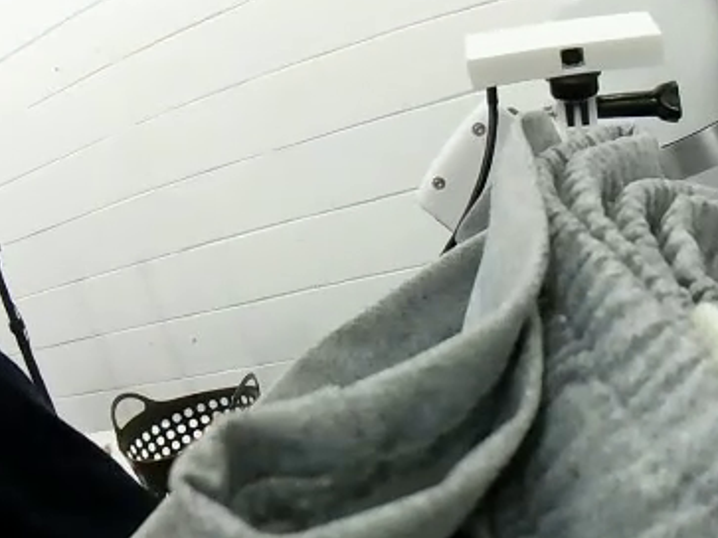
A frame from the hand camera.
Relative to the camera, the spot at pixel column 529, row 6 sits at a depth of 1.60 m.
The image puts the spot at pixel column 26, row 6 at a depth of 1.91 m.
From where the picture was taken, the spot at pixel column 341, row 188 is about 1.82 m away.
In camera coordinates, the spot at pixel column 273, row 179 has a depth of 1.87 m.
